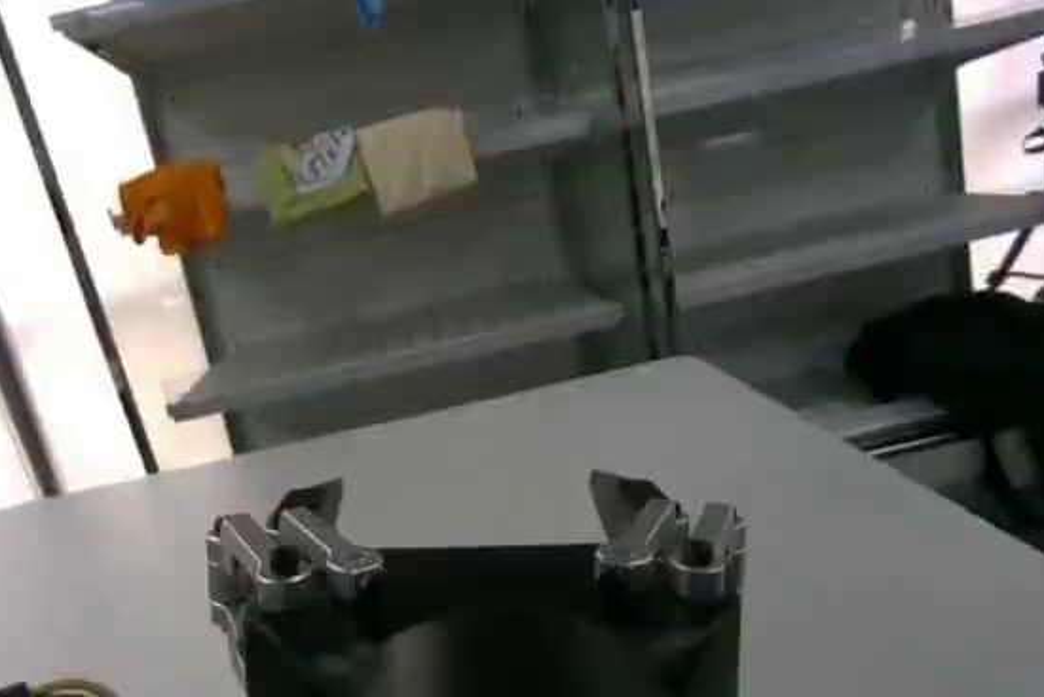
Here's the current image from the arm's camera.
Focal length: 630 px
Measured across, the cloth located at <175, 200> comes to 187mm.
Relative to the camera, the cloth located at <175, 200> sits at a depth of 1114mm.
